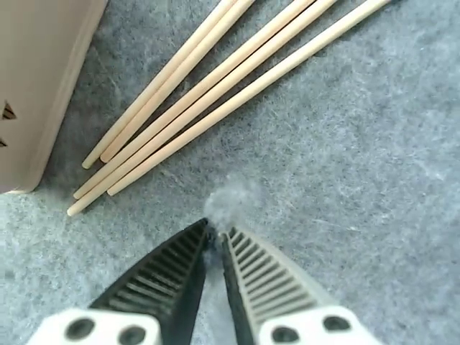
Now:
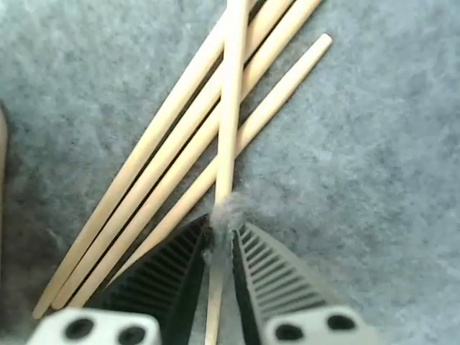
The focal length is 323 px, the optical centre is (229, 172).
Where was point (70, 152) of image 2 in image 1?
[146, 17]
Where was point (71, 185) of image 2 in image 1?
[139, 44]
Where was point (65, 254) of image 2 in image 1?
[115, 106]
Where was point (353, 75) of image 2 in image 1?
out of view
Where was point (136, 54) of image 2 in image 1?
out of view
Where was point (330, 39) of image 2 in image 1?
out of view
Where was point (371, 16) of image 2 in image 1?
out of view
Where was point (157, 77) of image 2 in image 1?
out of view
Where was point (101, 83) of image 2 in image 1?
out of view
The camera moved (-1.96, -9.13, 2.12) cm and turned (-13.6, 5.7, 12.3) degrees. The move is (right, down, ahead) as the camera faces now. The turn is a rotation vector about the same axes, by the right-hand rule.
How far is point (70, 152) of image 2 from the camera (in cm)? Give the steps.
Same point in image 1: (146, 17)
Lens distortion: small
With the camera's turn undone = (146, 17) rotated by (13.6, -5.7, -12.3) degrees = (47, -69)
Parallax in y = -69 - 152 = -221 px
Pixels from centre = -69 - 172 = -241 px
Depth = (focal length * move down - pixels from centre * move ahead) / parallax = (323 * (-9.13) - (-241) * 2.12) / (-221) = (-2948.99 - (-510.92)) / (-221) = -2438.07 / (-221) = 11.0 cm
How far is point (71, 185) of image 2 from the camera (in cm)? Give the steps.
Same point in image 1: (139, 44)
Lens distortion: small
With the camera's turn undone = (139, 44) rotated by (13.6, -5.7, -12.3) degrees = (50, -32)
Parallax in y = -32 - 185 = -217 px
Pixels from centre = -32 - 172 = -204 px
Depth = (focal length * move down - pixels from centre * move ahead) / parallax = (323 * (-9.13) - (-204) * 2.12) / (-217) = (-2948.99 - (-432.48)) / (-217) = -2516.51 / (-217) = 11.6 cm
